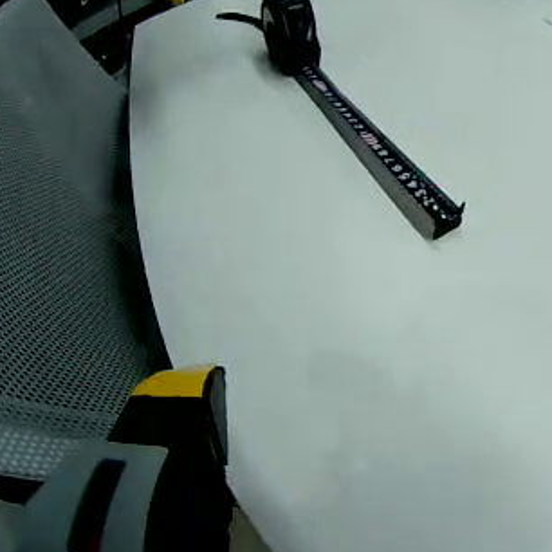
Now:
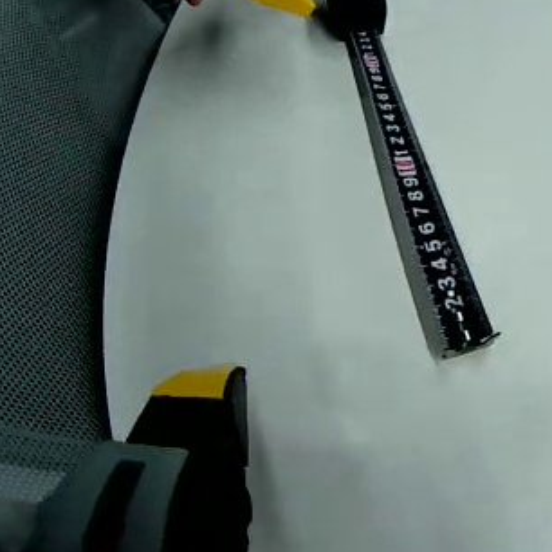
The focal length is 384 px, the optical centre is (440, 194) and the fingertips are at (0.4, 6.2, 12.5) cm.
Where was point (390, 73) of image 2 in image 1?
[338, 90]
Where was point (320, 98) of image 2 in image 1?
[285, 121]
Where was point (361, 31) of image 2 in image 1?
[304, 66]
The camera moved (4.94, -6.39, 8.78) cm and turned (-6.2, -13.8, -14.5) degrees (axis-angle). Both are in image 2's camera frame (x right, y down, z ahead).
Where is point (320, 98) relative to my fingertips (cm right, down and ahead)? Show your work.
Same point in image 1: (285, 121)
Lens distortion: large, but it has little effect on this depth
With the camera's turn undone = (285, 121) rotated by (6.2, 13.8, 14.5) degrees = (408, 58)
Disparity in x = 408 - 320 = 88 px
Pixels from centre = 408 - 440 = -32 px
Depth = (focal length · move right - pixels from centre · move ahead) / disparity = (384 · 4.94 - (-32) · 8.78) / 88 = (1896.96 - (-280.96)) / 88 = 2177.92 / 88 = 24.7 cm
Right of the camera ≈ -8.2 cm
Down from the camera ≈ -6.6 cm
Offset = (right, down, depth) - fingertips = (-8.2, -6.6, 24.7) - (0.4, 6.2, 12.5) = (-8.6, -12.8, 12.2) cm
Would closing now pinch that exact spot? no
